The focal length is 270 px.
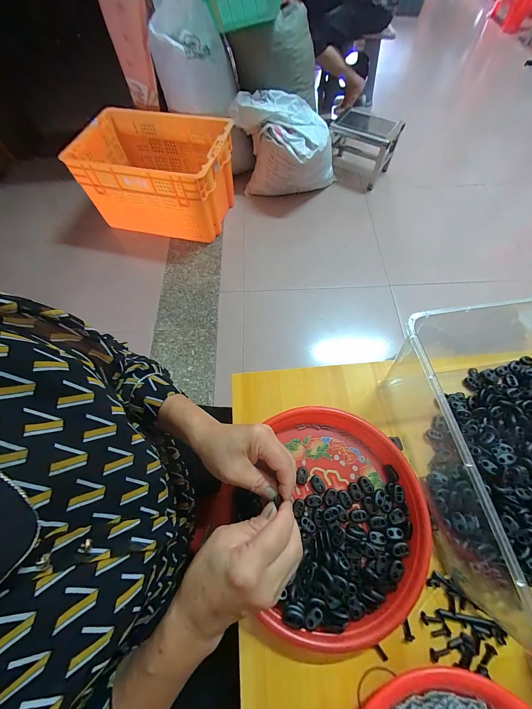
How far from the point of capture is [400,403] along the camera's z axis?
38.7 centimetres

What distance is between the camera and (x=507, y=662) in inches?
10.71

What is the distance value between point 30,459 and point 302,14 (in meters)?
1.771

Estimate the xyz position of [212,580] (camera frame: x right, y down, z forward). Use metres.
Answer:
(-0.042, 0.178, 0.209)

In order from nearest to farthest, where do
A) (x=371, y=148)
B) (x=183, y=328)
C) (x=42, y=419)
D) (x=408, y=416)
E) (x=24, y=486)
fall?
(x=24, y=486) < (x=42, y=419) < (x=408, y=416) < (x=183, y=328) < (x=371, y=148)

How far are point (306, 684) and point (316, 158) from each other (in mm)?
1489

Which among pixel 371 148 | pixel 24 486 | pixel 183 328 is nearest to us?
pixel 24 486

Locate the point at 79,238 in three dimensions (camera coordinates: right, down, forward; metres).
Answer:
(-1.081, -0.676, 1.542)

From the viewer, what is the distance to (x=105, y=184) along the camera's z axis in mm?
1105

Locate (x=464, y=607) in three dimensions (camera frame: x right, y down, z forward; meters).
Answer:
(0.216, 0.276, 0.290)

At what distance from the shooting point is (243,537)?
236 millimetres

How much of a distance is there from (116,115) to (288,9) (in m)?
0.862

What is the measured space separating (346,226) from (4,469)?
5.431ft

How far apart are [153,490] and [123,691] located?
5.50 inches

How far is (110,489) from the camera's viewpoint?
0.228m

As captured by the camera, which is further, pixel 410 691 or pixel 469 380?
pixel 469 380

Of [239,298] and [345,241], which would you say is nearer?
[239,298]

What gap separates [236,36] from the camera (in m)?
1.039

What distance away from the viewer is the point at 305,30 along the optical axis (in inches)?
45.31

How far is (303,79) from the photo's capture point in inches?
46.88

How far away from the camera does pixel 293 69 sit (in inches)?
45.65

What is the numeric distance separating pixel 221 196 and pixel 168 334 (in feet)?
2.254

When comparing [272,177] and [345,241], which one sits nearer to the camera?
[272,177]
